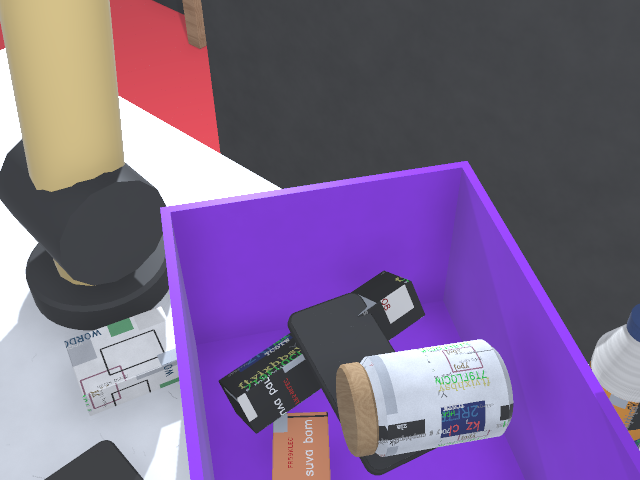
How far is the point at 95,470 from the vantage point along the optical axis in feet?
2.063

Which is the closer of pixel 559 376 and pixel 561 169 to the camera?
pixel 559 376

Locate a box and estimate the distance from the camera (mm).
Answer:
(124, 360), 683 mm

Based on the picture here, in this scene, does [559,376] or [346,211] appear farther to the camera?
[346,211]

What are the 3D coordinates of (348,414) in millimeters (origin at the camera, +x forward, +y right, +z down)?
(541, 20, 122)

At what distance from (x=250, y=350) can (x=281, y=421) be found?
11.6 centimetres

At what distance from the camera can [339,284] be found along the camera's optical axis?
0.716 m

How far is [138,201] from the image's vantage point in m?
0.692

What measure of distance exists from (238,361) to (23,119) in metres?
0.282

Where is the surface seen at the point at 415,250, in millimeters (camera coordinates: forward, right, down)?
(708, 88, 10)

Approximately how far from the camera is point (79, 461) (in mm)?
635

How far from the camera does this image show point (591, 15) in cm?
91.7

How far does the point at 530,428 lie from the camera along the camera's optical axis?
59.5 cm

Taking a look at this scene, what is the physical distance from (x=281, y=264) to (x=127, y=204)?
14.7 centimetres

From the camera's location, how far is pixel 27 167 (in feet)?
2.274

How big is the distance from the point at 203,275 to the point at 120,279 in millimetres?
121

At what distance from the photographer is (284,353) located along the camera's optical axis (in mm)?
629

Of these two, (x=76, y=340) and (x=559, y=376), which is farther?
(x=76, y=340)
